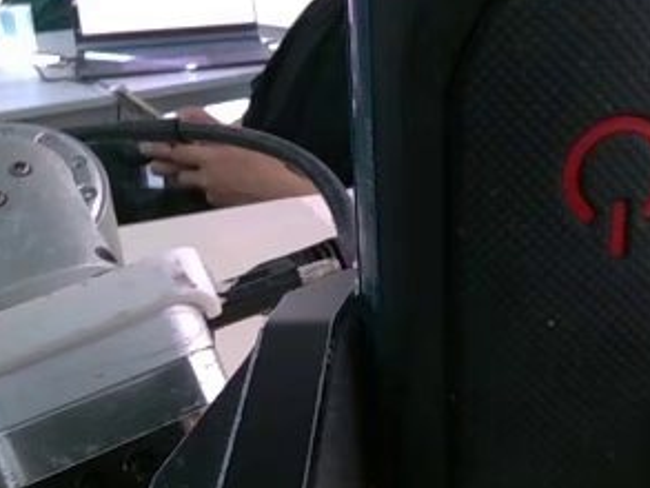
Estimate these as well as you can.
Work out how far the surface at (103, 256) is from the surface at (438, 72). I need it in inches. roughly 6.5 inches
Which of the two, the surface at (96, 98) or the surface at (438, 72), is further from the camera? the surface at (96, 98)
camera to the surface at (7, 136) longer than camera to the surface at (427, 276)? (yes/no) yes
